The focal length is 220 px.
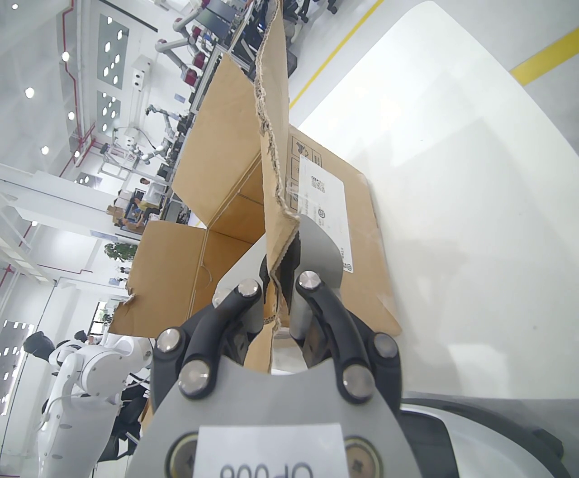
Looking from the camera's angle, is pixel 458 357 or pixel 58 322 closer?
pixel 458 357

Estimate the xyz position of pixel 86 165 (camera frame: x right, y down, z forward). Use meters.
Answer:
(-4.683, -1.631, 5.146)

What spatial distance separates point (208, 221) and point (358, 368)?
17.98 inches

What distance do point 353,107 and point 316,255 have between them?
42.0 centimetres

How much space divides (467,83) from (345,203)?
8.14 inches

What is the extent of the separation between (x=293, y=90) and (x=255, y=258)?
239.5 cm

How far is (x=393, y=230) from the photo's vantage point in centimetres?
27.2

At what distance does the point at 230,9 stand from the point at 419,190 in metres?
3.38

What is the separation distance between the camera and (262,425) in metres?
0.05

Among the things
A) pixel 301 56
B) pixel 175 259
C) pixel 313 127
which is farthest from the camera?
pixel 301 56

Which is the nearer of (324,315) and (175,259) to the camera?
(324,315)

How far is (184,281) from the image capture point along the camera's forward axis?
16.18 inches

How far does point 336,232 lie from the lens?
222 millimetres

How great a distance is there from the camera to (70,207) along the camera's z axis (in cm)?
400.9

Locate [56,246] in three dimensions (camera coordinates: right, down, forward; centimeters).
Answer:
(-497.9, 31.6, 469.3)

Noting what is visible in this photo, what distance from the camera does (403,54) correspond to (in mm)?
339

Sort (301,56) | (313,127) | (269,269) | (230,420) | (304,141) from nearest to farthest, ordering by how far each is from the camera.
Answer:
(230,420) < (269,269) < (304,141) < (313,127) < (301,56)

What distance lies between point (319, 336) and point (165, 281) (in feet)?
1.29

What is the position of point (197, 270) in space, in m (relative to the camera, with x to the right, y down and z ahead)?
(-0.162, 0.075, 0.431)

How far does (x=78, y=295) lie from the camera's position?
185.94 inches

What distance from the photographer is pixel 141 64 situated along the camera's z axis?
4058 millimetres

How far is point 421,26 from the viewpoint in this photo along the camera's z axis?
319 millimetres

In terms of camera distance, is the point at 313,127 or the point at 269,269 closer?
the point at 269,269
